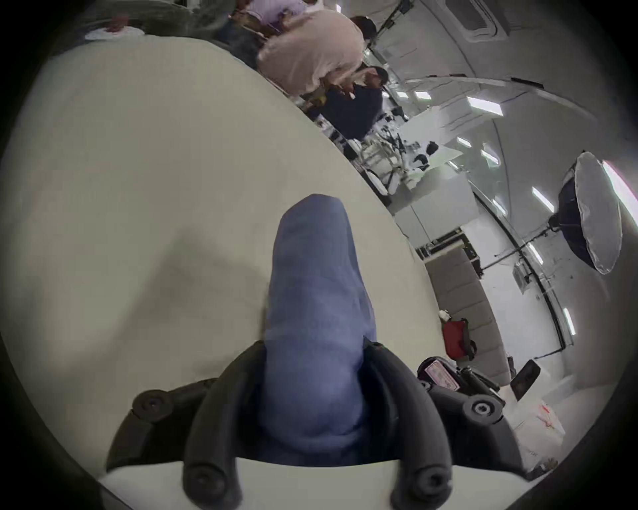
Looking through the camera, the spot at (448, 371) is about 13.7 cm away.
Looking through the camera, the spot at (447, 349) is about 82.0 cm away.
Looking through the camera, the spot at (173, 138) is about 15.3 cm away.
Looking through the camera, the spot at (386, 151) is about 323.3 cm away.
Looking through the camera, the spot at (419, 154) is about 242.6 cm away.
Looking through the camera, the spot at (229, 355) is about 12.2 cm away.
